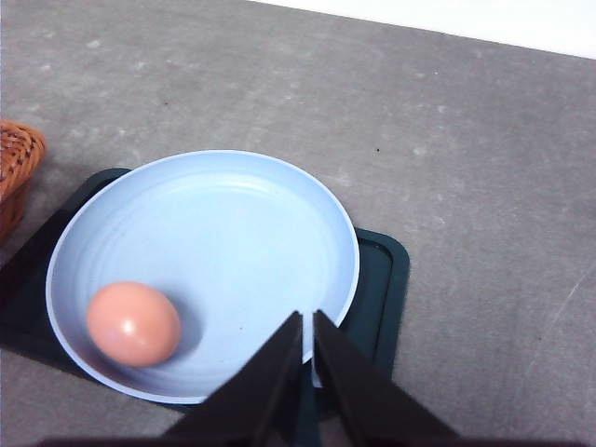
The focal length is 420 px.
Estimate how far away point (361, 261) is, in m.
0.314
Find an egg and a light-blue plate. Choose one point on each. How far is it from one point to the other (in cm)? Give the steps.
Egg: pixel (133, 323), depth ≈ 23.0 cm
Light-blue plate: pixel (237, 233), depth ≈ 31.8 cm
Offset in the image plane ≈ 6.2 cm
Depth offset = 31.8 − 23.0 = 8.8 cm
Distance = √(offset in the image plane² + depth offset²) = √(6.2² + 8.8²) = 10.8 cm
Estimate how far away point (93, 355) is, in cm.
23.7
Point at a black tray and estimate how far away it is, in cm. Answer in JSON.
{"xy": [371, 323], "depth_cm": 28.0}
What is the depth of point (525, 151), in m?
0.421
